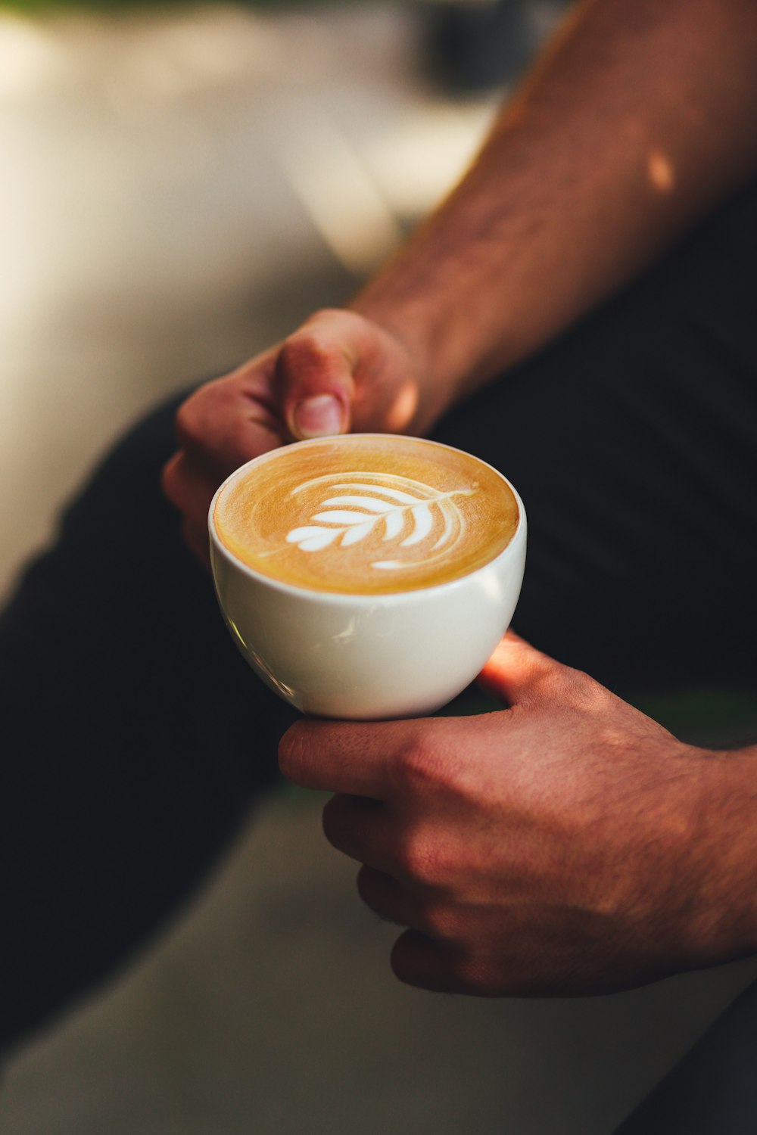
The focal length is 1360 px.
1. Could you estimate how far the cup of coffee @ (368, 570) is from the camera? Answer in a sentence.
In camera coordinates, the cup of coffee @ (368, 570) has a depth of 428 mm.
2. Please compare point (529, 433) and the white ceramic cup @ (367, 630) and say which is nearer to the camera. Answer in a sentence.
Of the two, point (529, 433) and the white ceramic cup @ (367, 630), the one nearest the camera is the white ceramic cup @ (367, 630).
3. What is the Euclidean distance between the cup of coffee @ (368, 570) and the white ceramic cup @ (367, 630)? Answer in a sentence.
The actual distance between the cup of coffee @ (368, 570) and the white ceramic cup @ (367, 630) is close to 25 mm.
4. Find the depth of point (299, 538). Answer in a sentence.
The z-distance from the camera to point (299, 538) is 443 mm.
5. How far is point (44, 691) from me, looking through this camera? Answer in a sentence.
Point (44, 691) appears at a camera distance of 563 mm.
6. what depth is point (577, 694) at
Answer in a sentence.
The photo places point (577, 694) at a depth of 460 mm.
